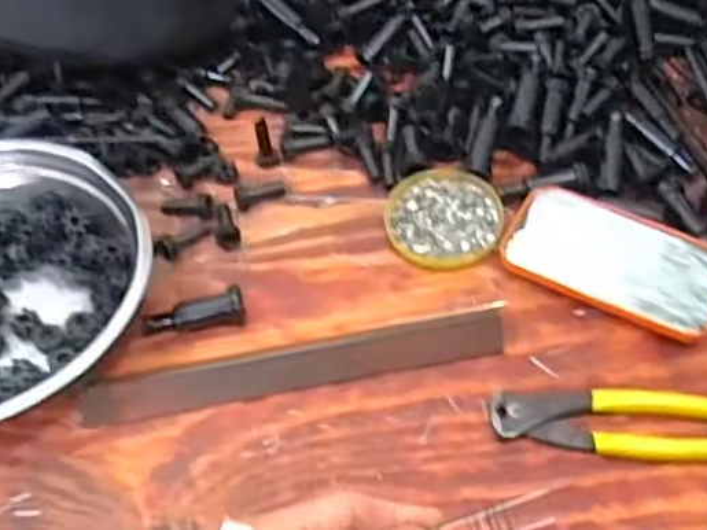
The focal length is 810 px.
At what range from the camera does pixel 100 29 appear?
64.8 centimetres

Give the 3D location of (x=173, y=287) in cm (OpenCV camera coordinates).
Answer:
(-12.4, 1.6, 56.9)

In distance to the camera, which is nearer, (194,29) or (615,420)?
(615,420)

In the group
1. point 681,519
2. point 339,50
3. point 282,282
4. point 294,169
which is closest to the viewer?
point 681,519

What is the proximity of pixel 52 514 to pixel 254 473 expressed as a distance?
0.119m

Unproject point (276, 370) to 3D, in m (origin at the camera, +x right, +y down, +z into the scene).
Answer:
(-0.049, 0.068, 0.526)

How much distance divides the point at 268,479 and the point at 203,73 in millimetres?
376

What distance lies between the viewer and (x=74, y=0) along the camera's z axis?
638mm

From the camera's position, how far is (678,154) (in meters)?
0.610

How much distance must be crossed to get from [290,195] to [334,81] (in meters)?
0.110

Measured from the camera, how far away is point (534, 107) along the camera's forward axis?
0.615 meters

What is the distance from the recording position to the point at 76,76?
0.681 m

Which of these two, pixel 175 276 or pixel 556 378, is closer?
pixel 556 378

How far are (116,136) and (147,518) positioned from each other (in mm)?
317

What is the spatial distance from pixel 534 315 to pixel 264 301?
0.184 m

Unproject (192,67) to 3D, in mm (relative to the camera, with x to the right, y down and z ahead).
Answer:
(-138, -170, 708)

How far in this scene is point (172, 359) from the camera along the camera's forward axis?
0.537 metres

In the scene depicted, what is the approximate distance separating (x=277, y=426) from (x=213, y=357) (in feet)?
0.217

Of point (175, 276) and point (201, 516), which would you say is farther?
point (175, 276)

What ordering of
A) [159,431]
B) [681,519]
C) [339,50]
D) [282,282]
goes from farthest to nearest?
[339,50] → [282,282] → [159,431] → [681,519]

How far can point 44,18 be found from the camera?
2.097 ft

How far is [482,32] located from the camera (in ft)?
2.189

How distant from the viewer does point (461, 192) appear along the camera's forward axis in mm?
600
